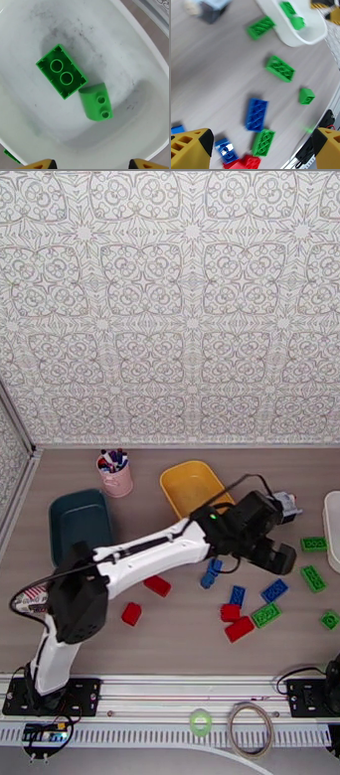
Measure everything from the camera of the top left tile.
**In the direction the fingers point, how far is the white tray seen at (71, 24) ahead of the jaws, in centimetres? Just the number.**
11.5

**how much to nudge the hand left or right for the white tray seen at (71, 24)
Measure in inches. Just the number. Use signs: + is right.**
-1.1

